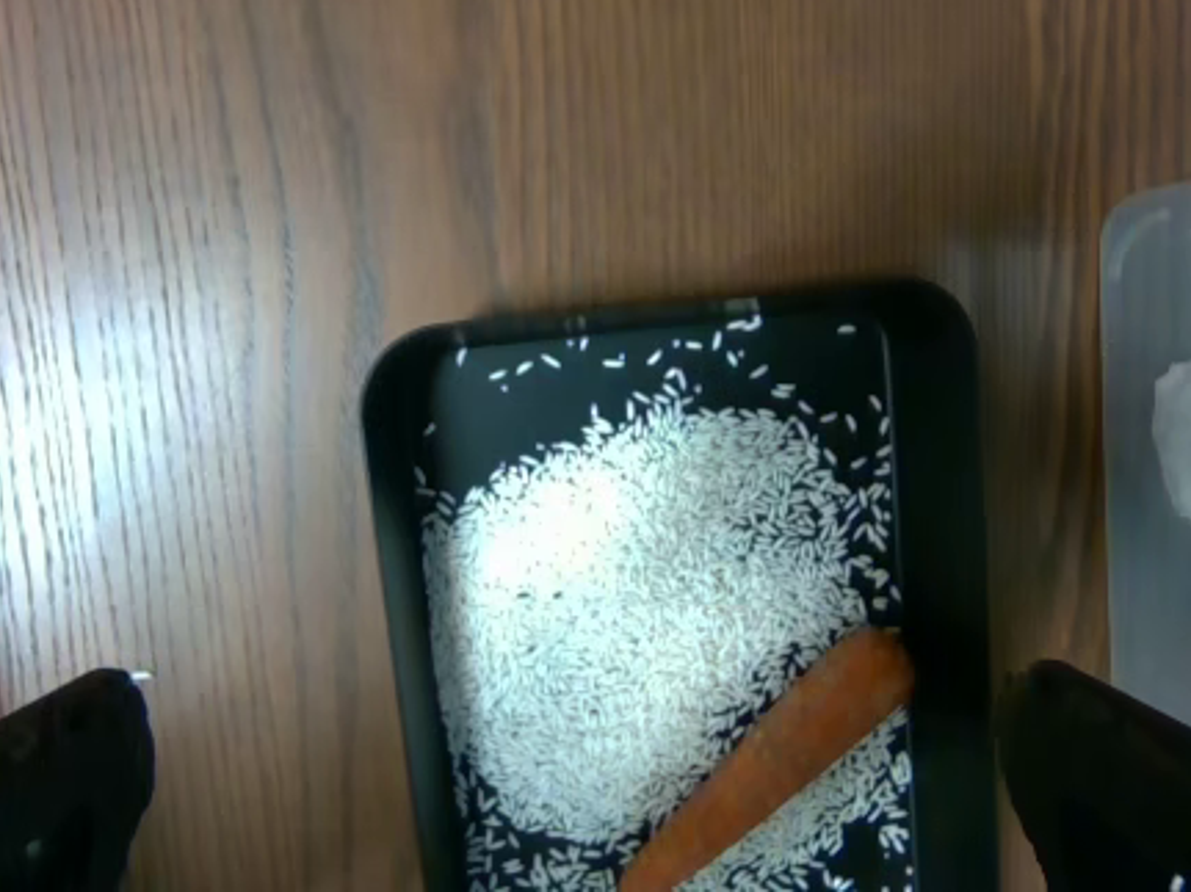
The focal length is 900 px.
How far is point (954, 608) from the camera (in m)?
0.304
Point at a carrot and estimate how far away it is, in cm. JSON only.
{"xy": [852, 689], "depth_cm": 30.0}
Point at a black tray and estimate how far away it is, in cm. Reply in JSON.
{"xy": [913, 365], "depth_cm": 30.5}
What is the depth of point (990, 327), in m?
0.317
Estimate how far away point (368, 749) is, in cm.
31.0
